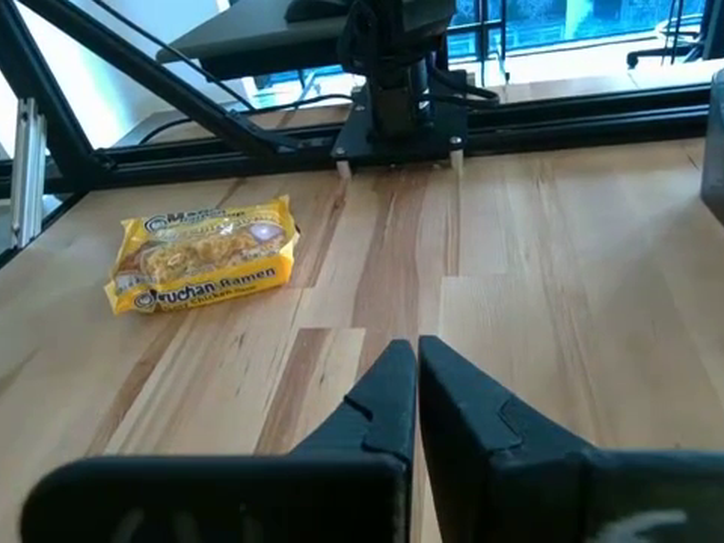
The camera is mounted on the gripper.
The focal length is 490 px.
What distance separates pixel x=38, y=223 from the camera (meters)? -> 0.498 meters.
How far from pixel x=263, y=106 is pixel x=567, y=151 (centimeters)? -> Around 42.8 centimeters.
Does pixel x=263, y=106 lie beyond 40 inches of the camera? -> no
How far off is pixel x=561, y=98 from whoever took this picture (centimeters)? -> About 47.3 centimeters from the camera.
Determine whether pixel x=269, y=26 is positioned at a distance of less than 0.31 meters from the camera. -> no
